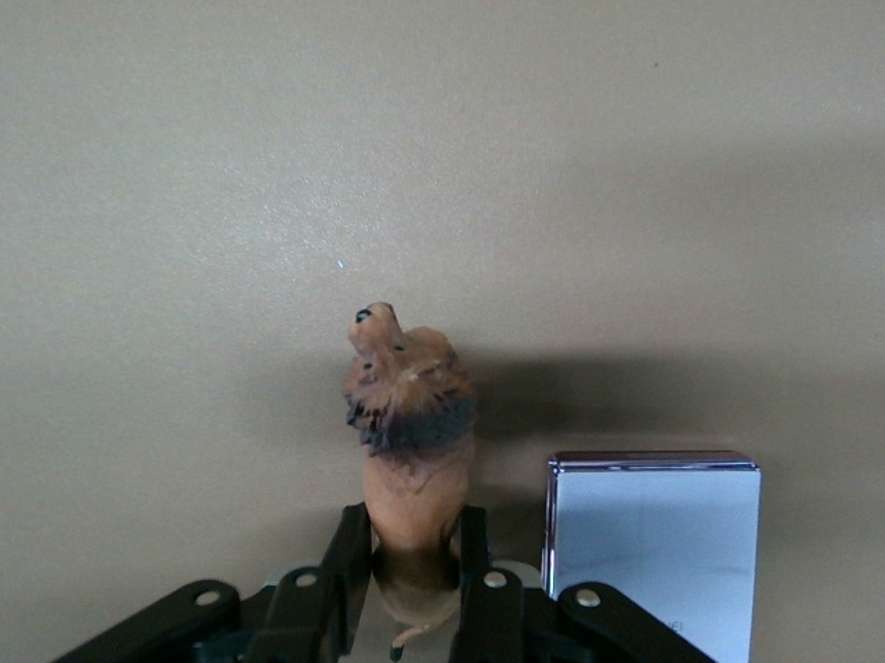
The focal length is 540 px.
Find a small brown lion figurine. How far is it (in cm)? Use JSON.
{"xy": [410, 394], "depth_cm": 12.5}
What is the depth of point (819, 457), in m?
0.20
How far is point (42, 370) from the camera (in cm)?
18.6
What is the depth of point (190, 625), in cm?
10.1
